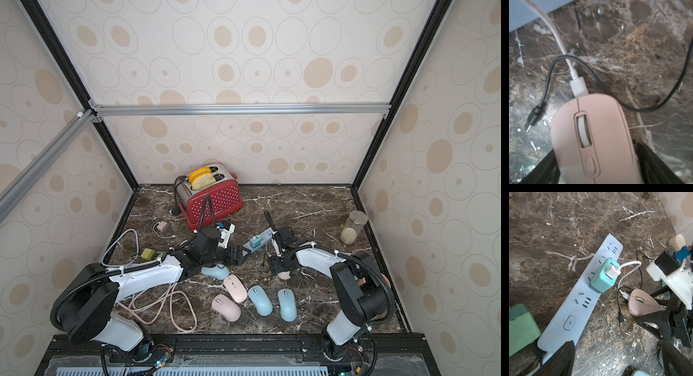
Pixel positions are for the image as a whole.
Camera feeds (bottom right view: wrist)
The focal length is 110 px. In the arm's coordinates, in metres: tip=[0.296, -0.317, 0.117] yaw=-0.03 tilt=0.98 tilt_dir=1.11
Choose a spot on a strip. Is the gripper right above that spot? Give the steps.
Strip: pixel (581, 297)
Going straight down, the gripper lands at: (583, 340)
Error right in the image ≈ -0.019 m
Error up in the image ≈ 0.059 m
Image right, in the arm's axes = (cos(yaw), sin(yaw)) = (cos(-0.03), sin(-0.03)) = (1.000, -0.030)
Image up, in the arm's axes = (-sin(yaw), cos(yaw)) = (0.030, 1.000)
Move = error right × image right + error up × image up = -0.019 × (1.000, -0.030) + 0.059 × (0.030, 1.000) = (-0.017, 0.060) m
New position = tip + move = (0.296, -0.317) + (-0.017, 0.060) = (0.279, -0.257) m
Distance to move = √((-0.017)² + 0.060²) = 0.062 m
Lined up (within 0.02 m)? 0.062 ≥ 0.02, so no
